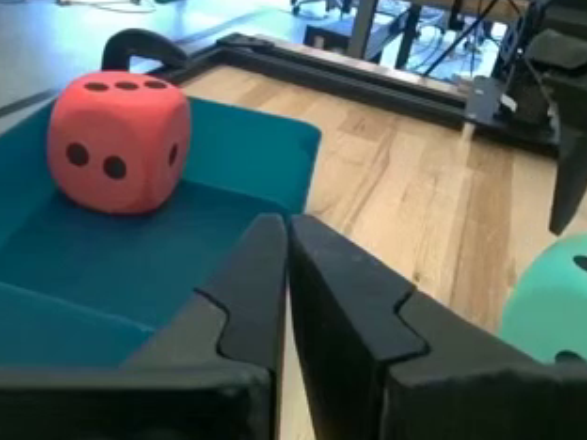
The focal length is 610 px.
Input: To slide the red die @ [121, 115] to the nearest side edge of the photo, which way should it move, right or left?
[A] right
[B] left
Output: B
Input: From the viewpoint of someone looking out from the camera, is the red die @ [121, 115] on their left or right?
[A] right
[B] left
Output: B
